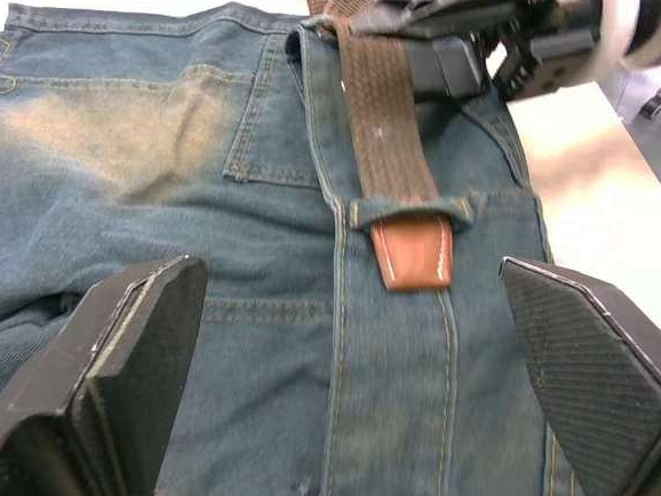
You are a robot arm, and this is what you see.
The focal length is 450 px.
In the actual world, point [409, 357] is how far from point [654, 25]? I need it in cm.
Around 19 centimeters
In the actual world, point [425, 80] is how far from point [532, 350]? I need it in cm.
Around 17 centimeters
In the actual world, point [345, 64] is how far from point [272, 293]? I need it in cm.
Around 12 centimeters
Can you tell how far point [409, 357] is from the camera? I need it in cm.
Around 18 centimeters
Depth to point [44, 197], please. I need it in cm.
Around 25 centimeters
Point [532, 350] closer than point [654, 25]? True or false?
True
